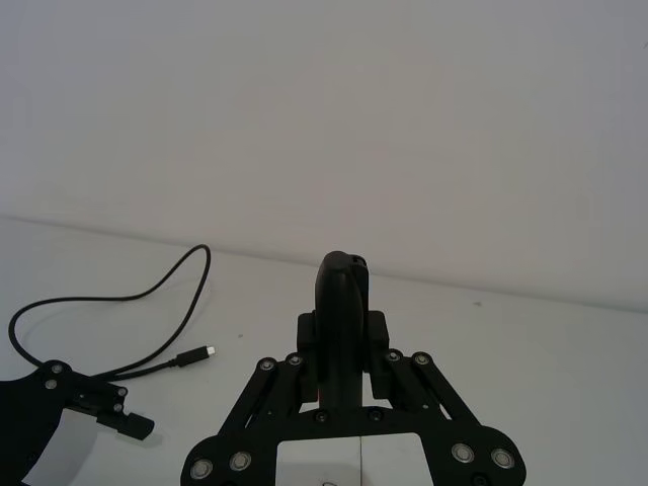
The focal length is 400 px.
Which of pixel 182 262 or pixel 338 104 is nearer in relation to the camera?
pixel 338 104

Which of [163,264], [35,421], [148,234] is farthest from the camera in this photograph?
[148,234]

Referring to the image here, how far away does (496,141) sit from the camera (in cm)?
44.9

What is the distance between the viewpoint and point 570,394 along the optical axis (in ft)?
1.211

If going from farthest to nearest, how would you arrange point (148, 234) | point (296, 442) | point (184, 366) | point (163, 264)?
1. point (148, 234)
2. point (163, 264)
3. point (184, 366)
4. point (296, 442)

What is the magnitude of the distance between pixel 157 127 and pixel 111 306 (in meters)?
0.244

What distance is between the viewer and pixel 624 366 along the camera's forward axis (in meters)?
0.399

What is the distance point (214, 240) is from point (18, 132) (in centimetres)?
33.9

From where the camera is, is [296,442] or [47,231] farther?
[47,231]

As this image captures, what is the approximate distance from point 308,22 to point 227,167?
0.210m

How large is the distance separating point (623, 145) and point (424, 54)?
23.1 centimetres

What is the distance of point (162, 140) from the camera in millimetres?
546

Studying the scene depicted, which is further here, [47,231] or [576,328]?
[47,231]

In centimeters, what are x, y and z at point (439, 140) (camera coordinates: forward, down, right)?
(46.2, -12.0, 13.7)

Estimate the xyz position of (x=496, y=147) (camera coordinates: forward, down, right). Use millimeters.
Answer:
(452, -109, 199)

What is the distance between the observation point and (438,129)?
0.457 m

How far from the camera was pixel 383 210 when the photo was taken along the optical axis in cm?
51.9

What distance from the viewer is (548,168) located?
44.8 cm

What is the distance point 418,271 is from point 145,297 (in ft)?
1.163

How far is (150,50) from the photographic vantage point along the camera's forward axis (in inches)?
19.32

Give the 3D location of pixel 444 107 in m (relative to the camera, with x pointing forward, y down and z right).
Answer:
(0.444, -0.152, 0.138)

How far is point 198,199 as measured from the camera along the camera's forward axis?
0.577m

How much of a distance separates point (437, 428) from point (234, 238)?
51.2 centimetres
